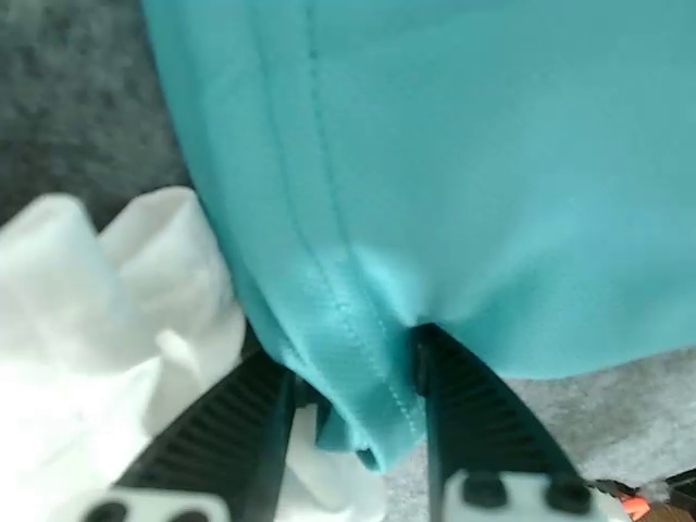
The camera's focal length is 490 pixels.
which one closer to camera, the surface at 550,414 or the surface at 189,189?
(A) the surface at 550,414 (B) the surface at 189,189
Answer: (B)
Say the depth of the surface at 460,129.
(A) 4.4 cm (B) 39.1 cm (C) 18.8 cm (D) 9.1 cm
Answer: (D)
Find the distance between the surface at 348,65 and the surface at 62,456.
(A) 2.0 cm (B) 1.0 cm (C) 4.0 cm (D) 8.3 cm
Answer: (D)
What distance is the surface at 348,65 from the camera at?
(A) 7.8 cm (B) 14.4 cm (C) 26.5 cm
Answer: (A)
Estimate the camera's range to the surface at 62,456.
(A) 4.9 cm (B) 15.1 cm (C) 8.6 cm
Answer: (C)
